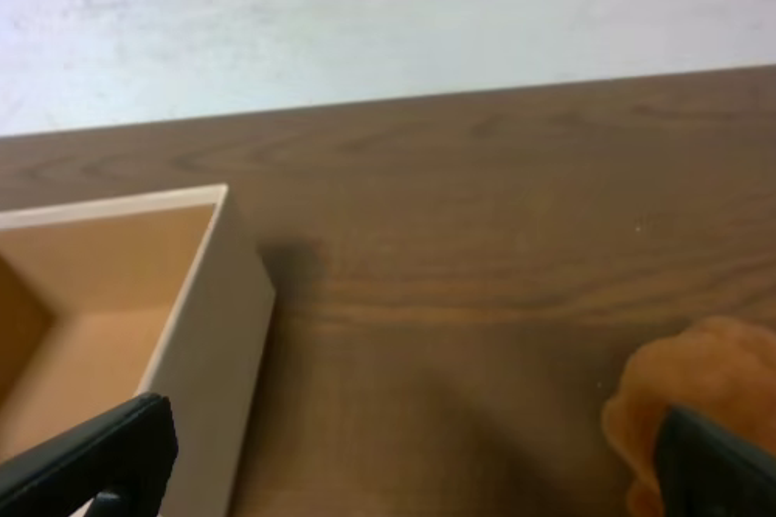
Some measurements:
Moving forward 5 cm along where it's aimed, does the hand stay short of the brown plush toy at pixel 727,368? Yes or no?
Yes.
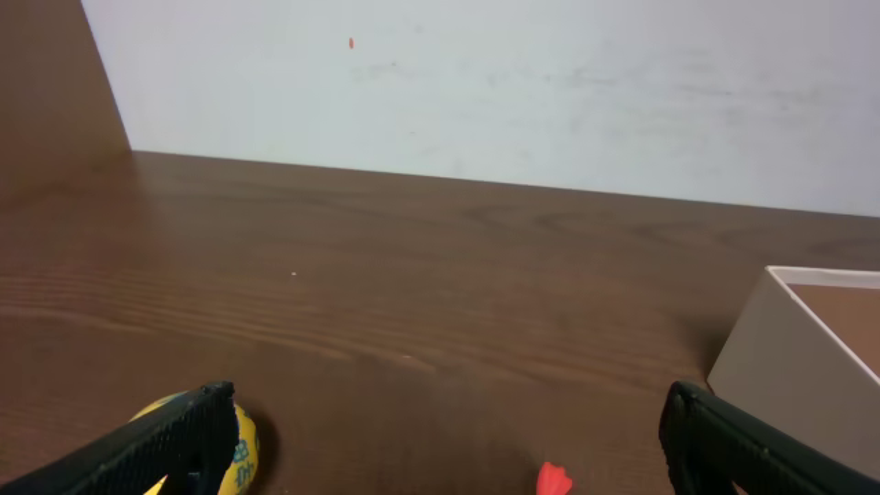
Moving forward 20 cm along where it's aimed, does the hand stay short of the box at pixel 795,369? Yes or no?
No.
